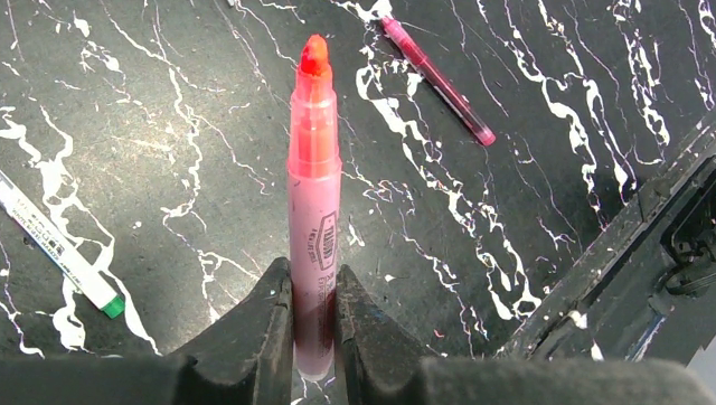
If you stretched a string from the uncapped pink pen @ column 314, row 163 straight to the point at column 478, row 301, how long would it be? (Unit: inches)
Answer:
10.8 in
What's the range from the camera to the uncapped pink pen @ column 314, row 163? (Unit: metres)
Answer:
0.091 m
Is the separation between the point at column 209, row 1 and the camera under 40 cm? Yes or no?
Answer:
Yes
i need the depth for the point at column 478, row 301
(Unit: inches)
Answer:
13.4 in
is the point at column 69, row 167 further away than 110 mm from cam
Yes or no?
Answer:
Yes
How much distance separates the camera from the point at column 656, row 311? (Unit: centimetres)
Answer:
44.0 cm
